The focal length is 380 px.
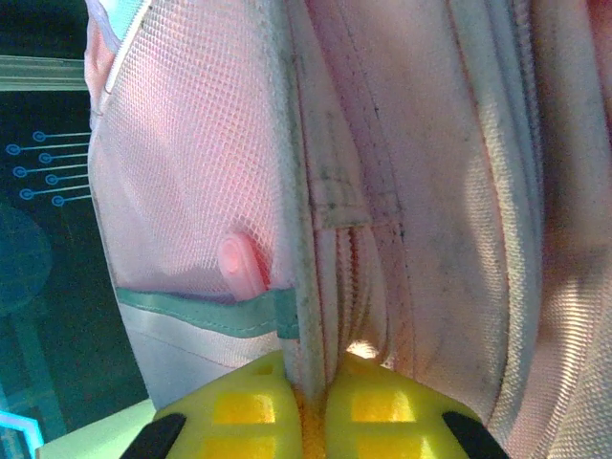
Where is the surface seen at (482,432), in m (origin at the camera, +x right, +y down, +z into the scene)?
(0.027, 0.031, 0.057)

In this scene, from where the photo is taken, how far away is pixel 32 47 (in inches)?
22.53

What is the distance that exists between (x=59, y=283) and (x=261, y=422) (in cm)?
67.8

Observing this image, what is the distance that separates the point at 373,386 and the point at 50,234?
0.692 m

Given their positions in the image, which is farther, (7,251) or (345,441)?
(7,251)

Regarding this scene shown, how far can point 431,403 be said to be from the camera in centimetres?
6.5

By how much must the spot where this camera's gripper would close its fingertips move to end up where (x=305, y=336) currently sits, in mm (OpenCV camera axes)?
(-2, -14, -20)

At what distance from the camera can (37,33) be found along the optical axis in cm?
54.6

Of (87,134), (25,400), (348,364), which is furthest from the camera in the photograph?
(87,134)

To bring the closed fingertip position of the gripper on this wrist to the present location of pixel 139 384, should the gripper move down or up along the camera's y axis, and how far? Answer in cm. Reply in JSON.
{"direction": "down", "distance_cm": 23.7}

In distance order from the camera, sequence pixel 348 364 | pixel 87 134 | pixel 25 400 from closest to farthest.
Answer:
pixel 348 364 → pixel 25 400 → pixel 87 134

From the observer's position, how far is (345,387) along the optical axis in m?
0.071

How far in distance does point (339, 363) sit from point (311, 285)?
0.022 metres

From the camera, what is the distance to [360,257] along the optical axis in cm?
8.1

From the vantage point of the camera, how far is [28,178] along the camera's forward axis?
1.963 ft

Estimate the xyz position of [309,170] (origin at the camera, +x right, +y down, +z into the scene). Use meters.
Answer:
(0.000, -0.012, 0.074)

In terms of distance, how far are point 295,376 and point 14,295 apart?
0.678m

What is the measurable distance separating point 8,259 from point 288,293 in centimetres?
67.9

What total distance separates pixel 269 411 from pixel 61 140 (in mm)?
724

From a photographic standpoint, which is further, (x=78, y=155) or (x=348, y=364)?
(x=78, y=155)

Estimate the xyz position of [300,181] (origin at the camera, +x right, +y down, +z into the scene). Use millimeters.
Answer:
(-1, -10, 73)

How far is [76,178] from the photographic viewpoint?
64.0 centimetres

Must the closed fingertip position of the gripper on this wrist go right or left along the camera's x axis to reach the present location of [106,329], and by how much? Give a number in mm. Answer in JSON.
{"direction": "left", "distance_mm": 349}

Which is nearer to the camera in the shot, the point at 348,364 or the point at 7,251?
the point at 348,364

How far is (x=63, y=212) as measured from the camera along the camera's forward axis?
0.623 metres

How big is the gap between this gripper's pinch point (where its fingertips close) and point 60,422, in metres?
0.693

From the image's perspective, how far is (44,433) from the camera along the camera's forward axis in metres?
0.580
